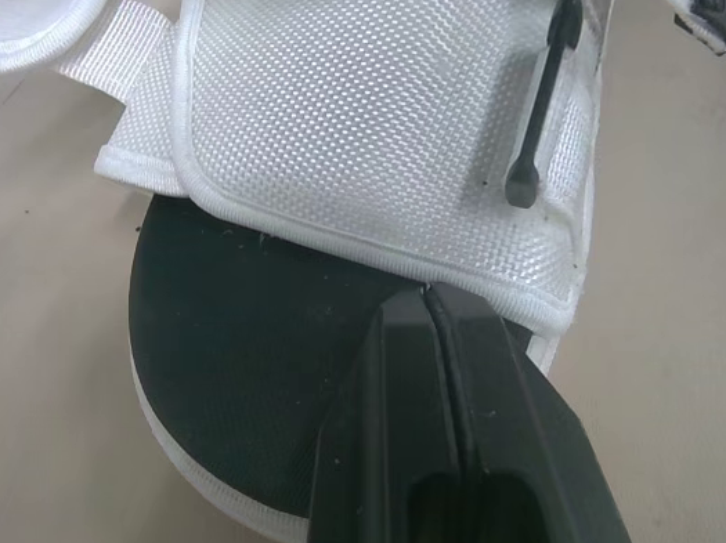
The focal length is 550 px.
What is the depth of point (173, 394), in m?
0.102
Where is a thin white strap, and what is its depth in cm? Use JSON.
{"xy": [112, 53], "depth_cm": 12.6}
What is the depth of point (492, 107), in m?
0.096
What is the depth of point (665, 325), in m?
0.111
